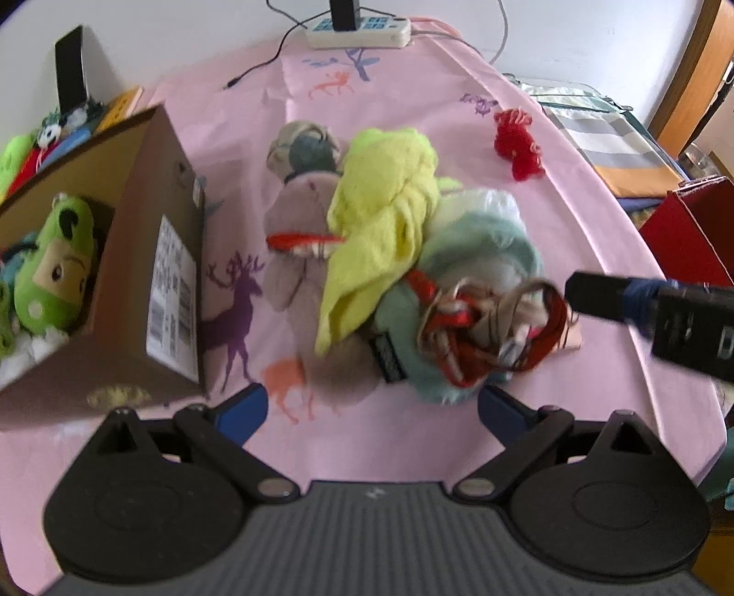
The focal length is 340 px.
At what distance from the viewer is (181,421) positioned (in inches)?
3.15

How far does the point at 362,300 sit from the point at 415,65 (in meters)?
0.402

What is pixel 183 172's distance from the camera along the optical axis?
0.766 feet

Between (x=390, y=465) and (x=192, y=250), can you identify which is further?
(x=192, y=250)

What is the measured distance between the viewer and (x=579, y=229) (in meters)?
0.256

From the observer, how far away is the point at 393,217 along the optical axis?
0.171 m

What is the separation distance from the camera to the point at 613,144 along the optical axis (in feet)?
1.531

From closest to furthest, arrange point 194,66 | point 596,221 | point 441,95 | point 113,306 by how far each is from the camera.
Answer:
point 113,306
point 596,221
point 441,95
point 194,66

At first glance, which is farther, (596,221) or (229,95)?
(229,95)

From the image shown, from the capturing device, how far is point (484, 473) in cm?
6.4

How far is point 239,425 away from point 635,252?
13.11 inches

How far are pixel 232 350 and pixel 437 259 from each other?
14.8 centimetres

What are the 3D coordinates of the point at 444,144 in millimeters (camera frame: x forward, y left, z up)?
(303, -64, 156)

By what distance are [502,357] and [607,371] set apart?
0.120 metres

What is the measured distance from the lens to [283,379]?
8.14 inches

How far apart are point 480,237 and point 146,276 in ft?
0.598

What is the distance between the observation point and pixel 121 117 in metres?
0.374

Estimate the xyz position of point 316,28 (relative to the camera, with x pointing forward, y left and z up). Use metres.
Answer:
(0.417, 0.101, 0.453)

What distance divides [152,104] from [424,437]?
23.11 inches

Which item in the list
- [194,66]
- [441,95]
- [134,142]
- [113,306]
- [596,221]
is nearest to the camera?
[113,306]

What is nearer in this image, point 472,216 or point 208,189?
point 472,216

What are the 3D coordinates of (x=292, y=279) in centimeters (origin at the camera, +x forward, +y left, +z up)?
(19.6, 5.0, 1.5)

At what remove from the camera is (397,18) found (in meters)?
0.422
